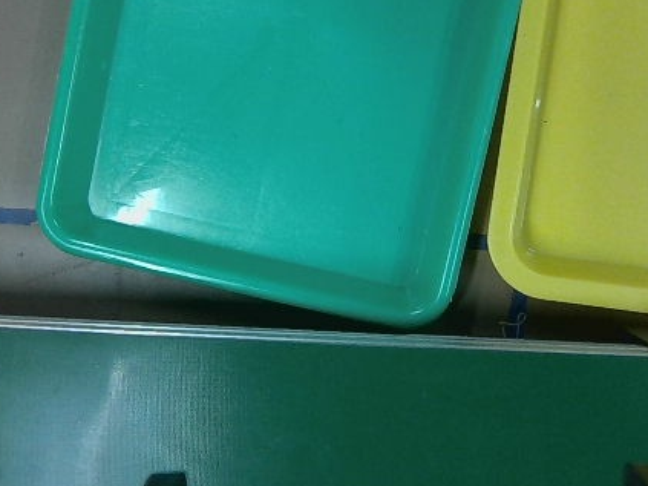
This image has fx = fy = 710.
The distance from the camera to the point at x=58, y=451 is 391mm.
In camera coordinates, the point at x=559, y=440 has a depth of 375mm.
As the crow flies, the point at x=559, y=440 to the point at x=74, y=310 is 301mm.
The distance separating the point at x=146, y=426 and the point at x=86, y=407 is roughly 34mm.
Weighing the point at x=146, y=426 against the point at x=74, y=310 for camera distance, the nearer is the point at x=146, y=426.
